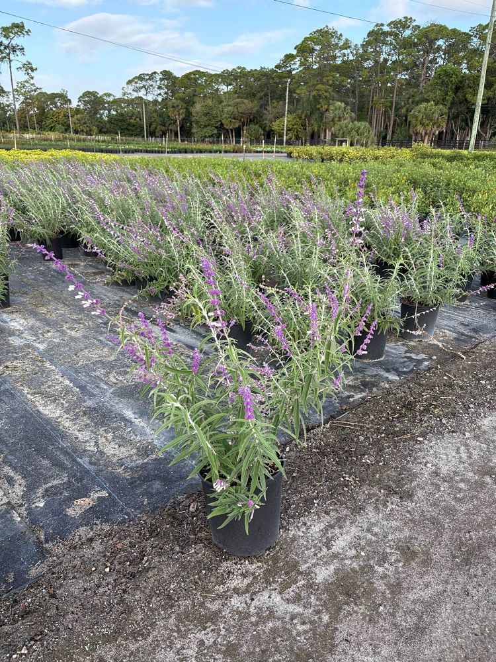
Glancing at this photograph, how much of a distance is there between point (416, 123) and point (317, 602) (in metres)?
54.8

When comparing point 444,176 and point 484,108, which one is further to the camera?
point 484,108

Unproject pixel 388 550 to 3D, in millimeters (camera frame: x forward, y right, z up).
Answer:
(2059, 626, -976)

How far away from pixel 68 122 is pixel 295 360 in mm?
82588

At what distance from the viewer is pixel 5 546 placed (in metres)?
2.08

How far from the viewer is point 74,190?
674 centimetres

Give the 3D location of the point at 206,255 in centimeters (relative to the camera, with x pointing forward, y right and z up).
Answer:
(383, -35, 63)

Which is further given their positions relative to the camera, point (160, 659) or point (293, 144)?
point (293, 144)

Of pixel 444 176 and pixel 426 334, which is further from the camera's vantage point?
pixel 444 176

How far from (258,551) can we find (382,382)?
185 cm

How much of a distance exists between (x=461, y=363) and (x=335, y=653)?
2726 millimetres

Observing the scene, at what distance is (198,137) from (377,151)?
49.3 metres

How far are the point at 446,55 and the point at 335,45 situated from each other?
48.5ft

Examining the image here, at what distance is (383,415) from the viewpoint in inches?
121

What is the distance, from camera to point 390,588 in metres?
1.88

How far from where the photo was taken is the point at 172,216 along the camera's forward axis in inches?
224

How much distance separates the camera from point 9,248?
7527 millimetres

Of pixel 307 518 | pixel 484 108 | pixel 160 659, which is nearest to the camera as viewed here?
pixel 160 659

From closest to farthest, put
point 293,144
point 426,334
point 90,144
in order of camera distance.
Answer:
point 426,334 < point 90,144 < point 293,144

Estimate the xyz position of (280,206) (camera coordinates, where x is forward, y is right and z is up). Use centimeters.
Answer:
(586, 41, 157)

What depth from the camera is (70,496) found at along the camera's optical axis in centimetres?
239

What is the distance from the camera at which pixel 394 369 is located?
12.0 feet

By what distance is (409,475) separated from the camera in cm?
253
